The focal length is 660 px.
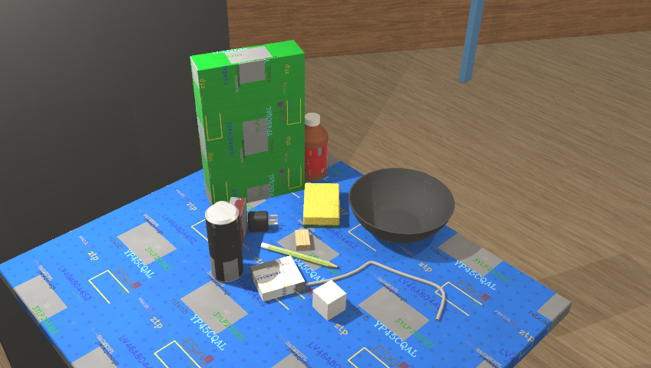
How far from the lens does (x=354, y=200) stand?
119.6cm

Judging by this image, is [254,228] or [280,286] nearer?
[280,286]

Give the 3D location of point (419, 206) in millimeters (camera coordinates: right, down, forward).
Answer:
(177, 43, 1236)

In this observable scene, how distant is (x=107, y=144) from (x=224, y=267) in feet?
1.705

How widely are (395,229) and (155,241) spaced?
0.431 metres

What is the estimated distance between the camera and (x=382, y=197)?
4.092ft

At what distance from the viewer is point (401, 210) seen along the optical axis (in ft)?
4.067

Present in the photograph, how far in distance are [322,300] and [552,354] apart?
4.166ft

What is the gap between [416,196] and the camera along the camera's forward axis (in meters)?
1.244

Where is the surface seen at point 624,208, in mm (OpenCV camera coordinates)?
(1183, 96, 2593)

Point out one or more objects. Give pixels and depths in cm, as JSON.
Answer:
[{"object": "bottle", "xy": [315, 148], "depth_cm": 126.7}, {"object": "block", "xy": [302, 240], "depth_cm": 115.3}, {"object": "can", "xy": [224, 241], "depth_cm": 102.8}, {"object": "box", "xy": [251, 120], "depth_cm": 115.0}]

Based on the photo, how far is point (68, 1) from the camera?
1.214 meters

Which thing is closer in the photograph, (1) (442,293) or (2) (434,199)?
(1) (442,293)

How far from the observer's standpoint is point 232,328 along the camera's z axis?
101.0 centimetres

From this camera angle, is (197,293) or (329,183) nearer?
(197,293)

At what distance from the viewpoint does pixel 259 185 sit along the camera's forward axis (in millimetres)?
1242

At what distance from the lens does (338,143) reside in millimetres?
2920

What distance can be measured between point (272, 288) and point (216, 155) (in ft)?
0.884
